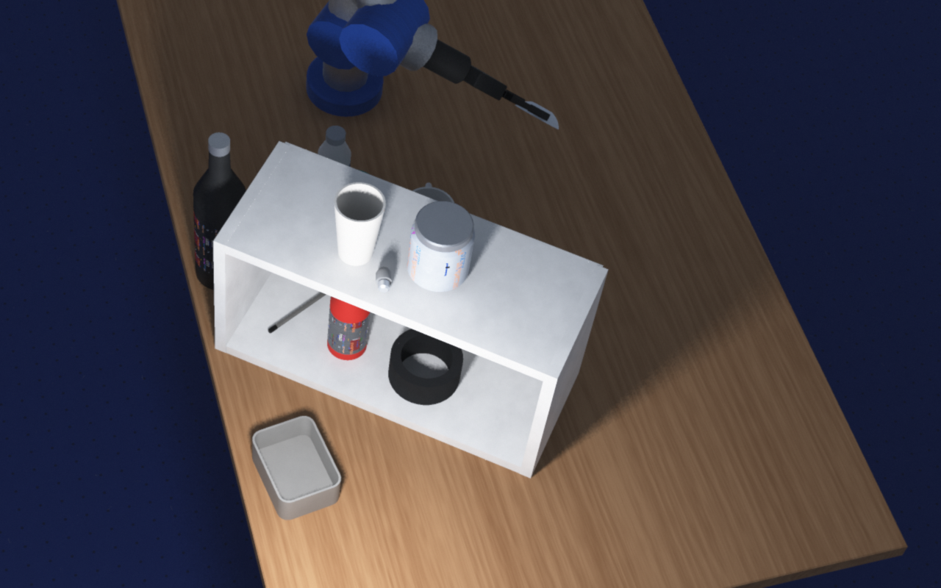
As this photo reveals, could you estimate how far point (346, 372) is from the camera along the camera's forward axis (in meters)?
2.54

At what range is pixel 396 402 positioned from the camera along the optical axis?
252.3cm

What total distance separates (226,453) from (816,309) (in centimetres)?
133.0

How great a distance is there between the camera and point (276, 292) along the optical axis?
2.62 meters

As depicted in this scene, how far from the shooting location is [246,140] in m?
2.81

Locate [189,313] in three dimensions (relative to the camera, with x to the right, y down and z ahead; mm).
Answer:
(-587, 41, 3632)

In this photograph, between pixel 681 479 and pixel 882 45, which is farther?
pixel 882 45

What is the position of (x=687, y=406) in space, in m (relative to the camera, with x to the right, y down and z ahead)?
(0.323, 0.168, 2.595)

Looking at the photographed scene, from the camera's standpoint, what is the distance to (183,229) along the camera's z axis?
105.83 inches

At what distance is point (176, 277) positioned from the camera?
3.68 meters

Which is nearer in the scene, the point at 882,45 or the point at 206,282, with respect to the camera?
the point at 206,282

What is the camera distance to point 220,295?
245.2 cm

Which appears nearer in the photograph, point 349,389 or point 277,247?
point 277,247

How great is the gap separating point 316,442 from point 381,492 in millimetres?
117

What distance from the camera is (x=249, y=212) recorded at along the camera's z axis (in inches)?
94.22

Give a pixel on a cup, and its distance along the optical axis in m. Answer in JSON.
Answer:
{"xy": [358, 221], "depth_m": 2.268}

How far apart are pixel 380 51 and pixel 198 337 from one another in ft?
4.07

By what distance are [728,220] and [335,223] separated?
0.74 m
